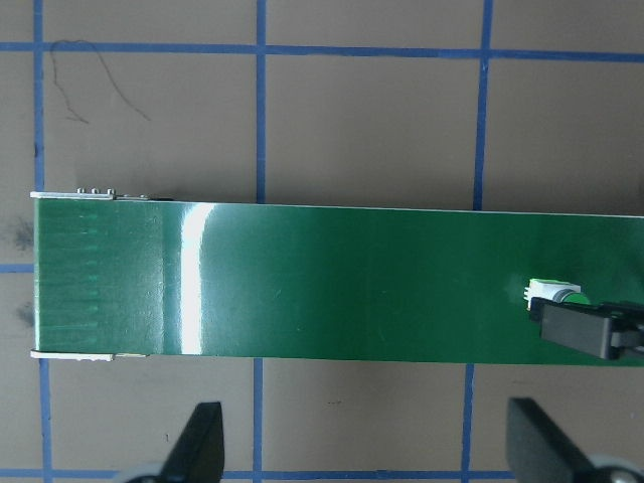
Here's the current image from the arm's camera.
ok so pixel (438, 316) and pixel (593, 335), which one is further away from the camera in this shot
Of pixel (438, 316) and pixel (593, 335), the one farther from the camera is pixel (438, 316).
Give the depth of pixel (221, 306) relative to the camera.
Pixel (221, 306) is at a depth of 0.450m.
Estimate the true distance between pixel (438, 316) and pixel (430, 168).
Straight-line distance, pixel (438, 316) to pixel (430, 168): 0.167m.
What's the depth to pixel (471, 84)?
Pixel (471, 84) sits 0.514m from the camera.
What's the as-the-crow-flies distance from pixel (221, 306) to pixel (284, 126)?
The distance separating pixel (221, 306) and pixel (284, 126) is roughly 0.205m.
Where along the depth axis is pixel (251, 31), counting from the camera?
Looking through the camera, pixel (251, 31) is about 0.502m away.
